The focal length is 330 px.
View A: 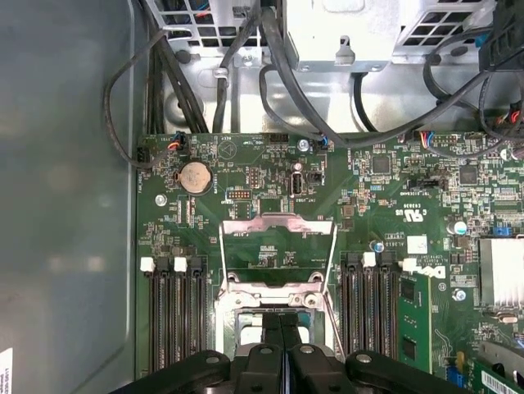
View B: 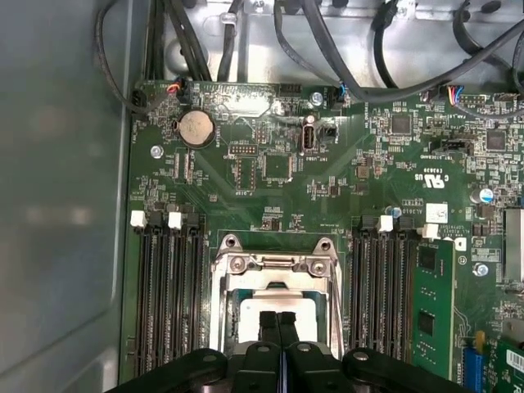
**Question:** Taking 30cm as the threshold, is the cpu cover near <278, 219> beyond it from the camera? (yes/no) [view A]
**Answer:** No.

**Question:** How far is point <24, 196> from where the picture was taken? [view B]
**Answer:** Close to 11.3cm.

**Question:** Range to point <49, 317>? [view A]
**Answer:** Approximately 13.1cm.

